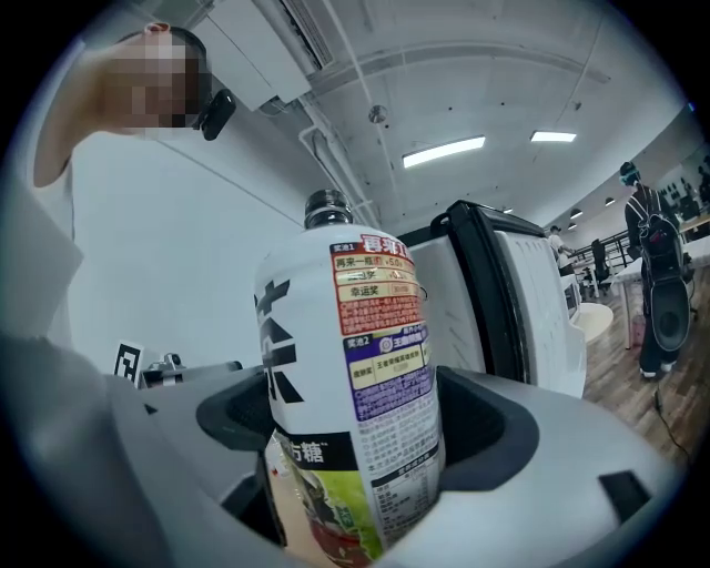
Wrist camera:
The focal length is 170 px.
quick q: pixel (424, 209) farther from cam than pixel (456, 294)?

yes

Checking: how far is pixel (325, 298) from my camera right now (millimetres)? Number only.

59

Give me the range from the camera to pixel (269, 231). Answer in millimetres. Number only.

1132

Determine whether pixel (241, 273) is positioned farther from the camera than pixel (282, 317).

yes

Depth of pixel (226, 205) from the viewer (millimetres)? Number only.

802

